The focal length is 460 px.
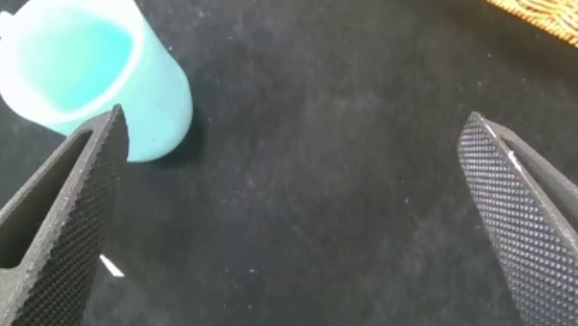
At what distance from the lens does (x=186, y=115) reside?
282 mm

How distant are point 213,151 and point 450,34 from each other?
0.533ft

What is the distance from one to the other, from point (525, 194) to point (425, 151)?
0.17m

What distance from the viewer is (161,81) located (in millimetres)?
238

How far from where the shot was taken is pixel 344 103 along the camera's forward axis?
0.925 feet

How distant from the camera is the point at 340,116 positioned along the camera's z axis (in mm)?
280

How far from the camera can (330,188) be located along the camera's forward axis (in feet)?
0.88

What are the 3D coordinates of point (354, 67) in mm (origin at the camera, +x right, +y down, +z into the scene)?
(40, -60, 288)

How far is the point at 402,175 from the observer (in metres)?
0.27

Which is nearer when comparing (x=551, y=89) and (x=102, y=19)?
(x=102, y=19)

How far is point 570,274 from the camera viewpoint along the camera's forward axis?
0.08 meters

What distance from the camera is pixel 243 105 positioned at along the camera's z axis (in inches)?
11.51

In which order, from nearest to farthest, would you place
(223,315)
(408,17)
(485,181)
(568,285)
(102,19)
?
(568,285) → (485,181) → (102,19) → (223,315) → (408,17)

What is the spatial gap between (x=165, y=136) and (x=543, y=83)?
0.22 meters

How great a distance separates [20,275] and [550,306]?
3.72 inches

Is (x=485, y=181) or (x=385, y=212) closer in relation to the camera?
(x=485, y=181)

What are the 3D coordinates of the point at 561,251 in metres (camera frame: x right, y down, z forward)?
(0.049, 0.016, 0.086)

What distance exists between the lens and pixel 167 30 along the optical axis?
0.32 metres

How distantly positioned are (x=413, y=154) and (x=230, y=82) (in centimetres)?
12.4

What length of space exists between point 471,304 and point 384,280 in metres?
0.04

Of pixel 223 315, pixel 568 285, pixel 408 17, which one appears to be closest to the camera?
pixel 568 285

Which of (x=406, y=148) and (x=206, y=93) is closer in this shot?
(x=406, y=148)

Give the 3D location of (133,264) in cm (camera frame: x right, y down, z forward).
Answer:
(-9.5, 6.2, 27.4)
